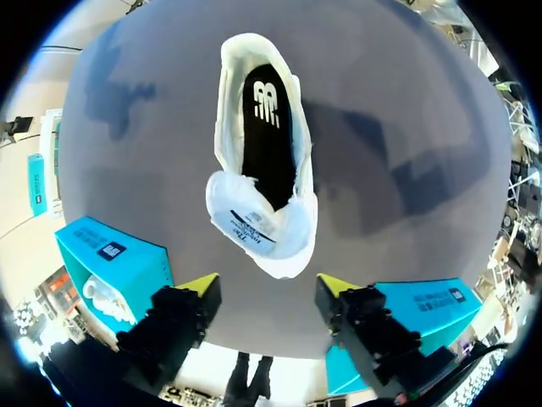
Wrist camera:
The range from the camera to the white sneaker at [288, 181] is 8.4 in.
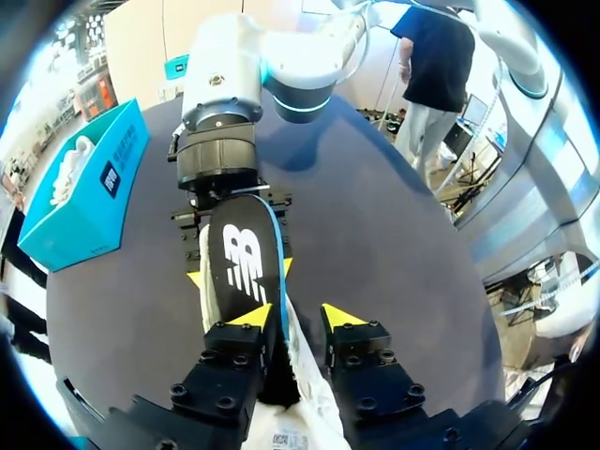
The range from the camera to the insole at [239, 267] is 5.4 in.
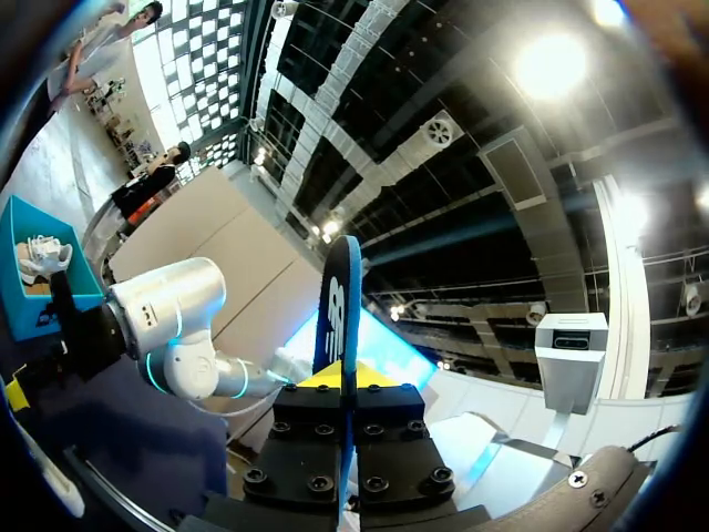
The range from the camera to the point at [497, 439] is 12.5 in.
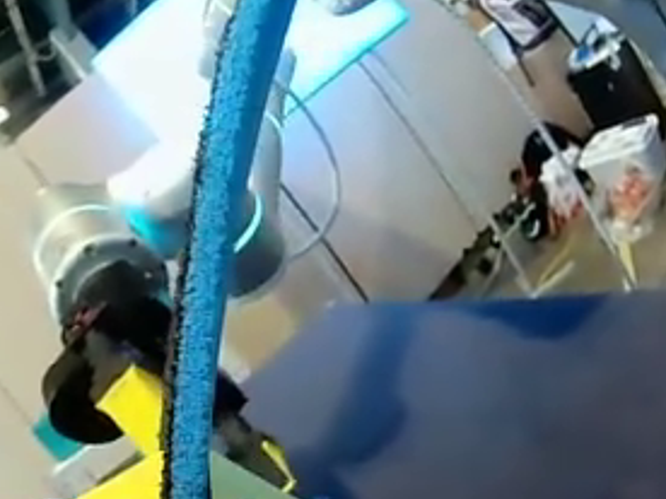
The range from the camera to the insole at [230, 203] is 2.8 in.
